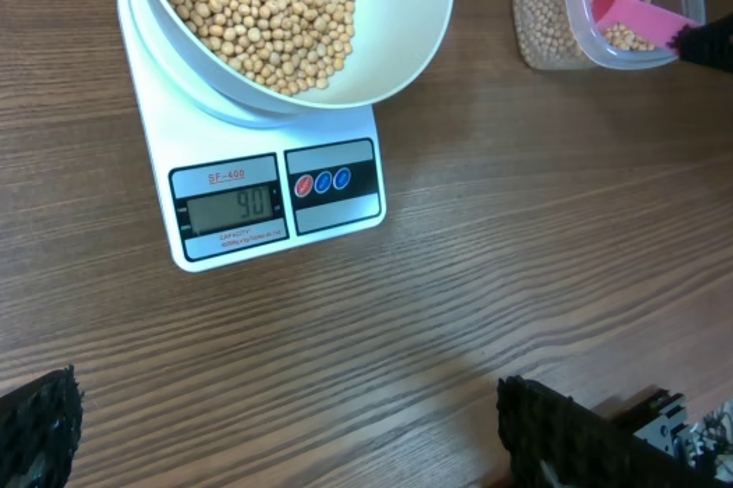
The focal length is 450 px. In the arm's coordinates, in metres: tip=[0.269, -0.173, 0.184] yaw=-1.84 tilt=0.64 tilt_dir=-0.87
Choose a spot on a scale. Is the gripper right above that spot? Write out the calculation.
Scale: at (269, 176)
Spot straight below the gripper: (175, 308)
Error right in the picture ≈ 0.052 m
Error up in the picture ≈ 0.082 m
Picture right, in the arm's axes = (cos(yaw), sin(yaw)) = (cos(-1.84), sin(-1.84)) = (-0.266, -0.964)
Picture up, in the arm's axes = (-sin(yaw), cos(yaw)) = (0.964, -0.266)
Move = error right · picture right + error up · picture up = 0.052 · (-0.266, -0.964) + 0.082 · (0.964, -0.266) = (0.065, -0.072) m
Target = tip + move = (0.269, -0.173) + (0.065, -0.072) = (0.334, -0.245) m
Distance to move = √(0.065² + (-0.072)²) = 0.097 m
Lined up (within 0.02 m)? 0.097 ≥ 0.02, so no
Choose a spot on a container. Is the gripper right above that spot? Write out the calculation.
Container: at (565, 43)
Spot straight below the gripper: (175, 308)
Error right in the picture ≈ 0.288 m
Error up in the picture ≈ 0.204 m
Picture right, in the arm's axes = (cos(yaw), sin(yaw)) = (cos(-1.84), sin(-1.84)) = (-0.266, -0.964)
Picture up, in the arm's axes = (-sin(yaw), cos(yaw)) = (0.964, -0.266)
Move = error right · picture right + error up · picture up = 0.288 · (-0.266, -0.964) + 0.204 · (0.964, -0.266) = (0.120, -0.332) m
Target = tip + move = (0.269, -0.173) + (0.120, -0.332) = (0.389, -0.505) m
Distance to move = √(0.120² + (-0.332)²) = 0.353 m
Lined up (within 0.02 m)? 0.353 ≥ 0.02, so no
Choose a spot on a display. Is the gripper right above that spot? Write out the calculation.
Display: at (236, 208)
Spot straight below the gripper: (175, 308)
Error right in the picture ≈ 0.032 m
Error up in the picture ≈ 0.061 m
Picture right, in the arm's axes = (cos(yaw), sin(yaw)) = (cos(-1.84), sin(-1.84)) = (-0.266, -0.964)
Picture up, in the arm's axes = (-sin(yaw), cos(yaw)) = (0.964, -0.266)
Move = error right · picture right + error up · picture up = 0.032 · (-0.266, -0.964) + 0.061 · (0.964, -0.266) = (0.050, -0.047) m
Target = tip + move = (0.269, -0.173) + (0.050, -0.047) = (0.319, -0.220) m
Distance to move = √(0.050² + (-0.047)²) = 0.069 m
Lined up (within 0.02 m)? 0.069 ≥ 0.02, so no
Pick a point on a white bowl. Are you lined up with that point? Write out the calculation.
White bowl: at (403, 13)
Spot straight below the gripper: (175, 308)
Error right in the picture ≈ 0.113 m
Error up in the picture ≈ 0.172 m
Picture right, in the arm's axes = (cos(yaw), sin(yaw)) = (cos(-1.84), sin(-1.84)) = (-0.266, -0.964)
Picture up, in the arm's axes = (-sin(yaw), cos(yaw)) = (0.964, -0.266)
Move = error right · picture right + error up · picture up = 0.113 · (-0.266, -0.964) + 0.172 · (0.964, -0.266) = (0.136, -0.155) m
Target = tip + move = (0.269, -0.173) + (0.136, -0.155) = (0.405, -0.328) m
Distance to move = √(0.136² + (-0.155)²) = 0.206 m
Lined up (within 0.02 m)? 0.206 ≥ 0.02, so no
